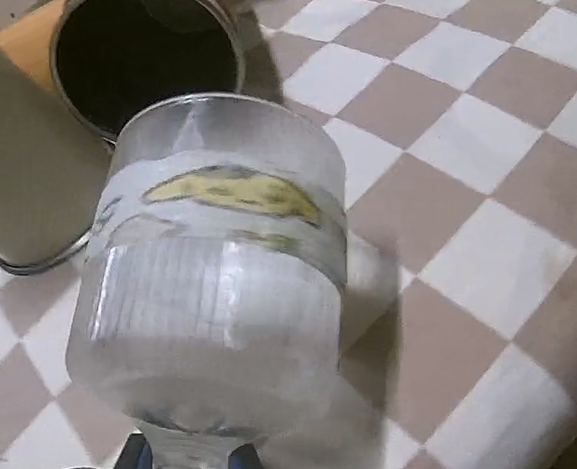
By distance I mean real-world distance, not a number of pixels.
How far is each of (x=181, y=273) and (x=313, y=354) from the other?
34 mm

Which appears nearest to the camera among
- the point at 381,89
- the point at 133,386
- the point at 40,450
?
the point at 133,386

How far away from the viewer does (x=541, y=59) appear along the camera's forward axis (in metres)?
0.221

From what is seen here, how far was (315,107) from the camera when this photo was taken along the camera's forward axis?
0.245m

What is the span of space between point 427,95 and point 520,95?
39 mm

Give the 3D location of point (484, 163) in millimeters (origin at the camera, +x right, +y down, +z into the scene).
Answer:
(72, -27, 198)

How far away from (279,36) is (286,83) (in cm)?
4.4

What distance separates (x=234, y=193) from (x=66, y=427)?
0.118 meters

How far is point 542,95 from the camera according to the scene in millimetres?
209

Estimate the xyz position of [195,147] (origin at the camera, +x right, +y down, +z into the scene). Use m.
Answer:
(-0.022, -0.021, 0.136)

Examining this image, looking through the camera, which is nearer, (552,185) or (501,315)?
(501,315)

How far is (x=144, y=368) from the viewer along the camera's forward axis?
0.111m

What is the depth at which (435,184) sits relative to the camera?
0.200 meters

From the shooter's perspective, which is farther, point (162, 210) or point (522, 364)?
point (522, 364)

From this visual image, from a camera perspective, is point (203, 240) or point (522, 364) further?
point (522, 364)

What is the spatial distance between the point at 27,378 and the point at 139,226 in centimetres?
12.2

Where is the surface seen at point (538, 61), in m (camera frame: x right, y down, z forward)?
(0.109, -0.076, 0.220)

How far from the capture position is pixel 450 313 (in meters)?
0.169

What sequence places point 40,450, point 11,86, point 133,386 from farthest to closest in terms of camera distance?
point 11,86 > point 40,450 > point 133,386

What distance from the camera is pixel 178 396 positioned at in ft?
0.379

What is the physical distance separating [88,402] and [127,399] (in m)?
0.085

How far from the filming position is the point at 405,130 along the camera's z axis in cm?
22.0

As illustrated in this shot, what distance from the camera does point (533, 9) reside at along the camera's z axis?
0.242m
